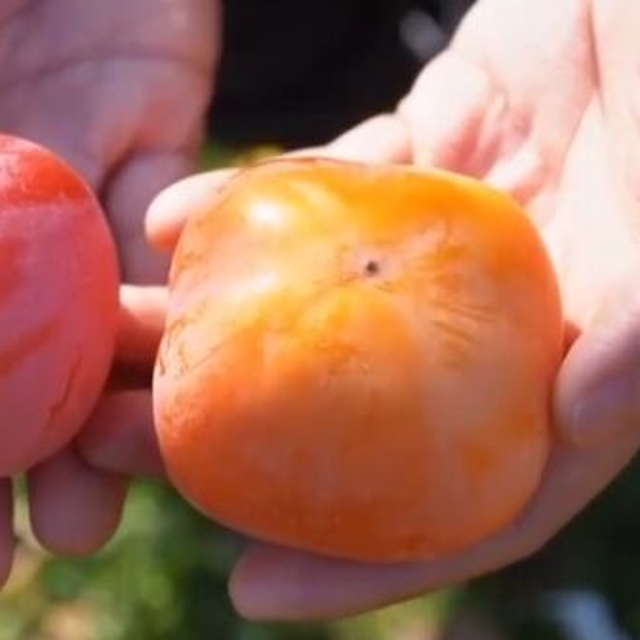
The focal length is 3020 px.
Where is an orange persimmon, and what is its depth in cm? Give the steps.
Location: (360, 360)
Edges: (170, 319), (547, 399)
Apparent size = √((547 − 170)² + (399 − 319)²) = 385 px
Real size ≈ 7.3 cm
Depth = focal length × real size ÷ apparent size = 3020 × 7.3 ÷ 385 = 57.3 cm
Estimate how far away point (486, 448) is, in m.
0.568
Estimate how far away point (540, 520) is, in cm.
60.8
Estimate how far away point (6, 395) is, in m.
0.586
